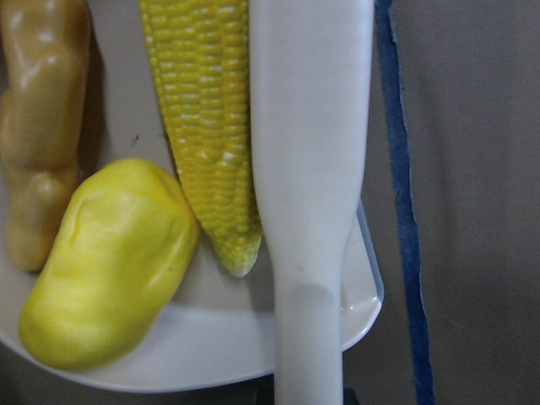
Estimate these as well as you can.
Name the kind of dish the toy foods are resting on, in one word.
Plate
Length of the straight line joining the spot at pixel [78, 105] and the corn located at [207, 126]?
2.6 inches.
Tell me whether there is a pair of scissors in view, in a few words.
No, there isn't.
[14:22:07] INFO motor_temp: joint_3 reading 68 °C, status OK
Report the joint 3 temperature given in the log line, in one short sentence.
The joint 3 temperature is 68 °C.
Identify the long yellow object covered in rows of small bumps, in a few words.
A toy ear of corn
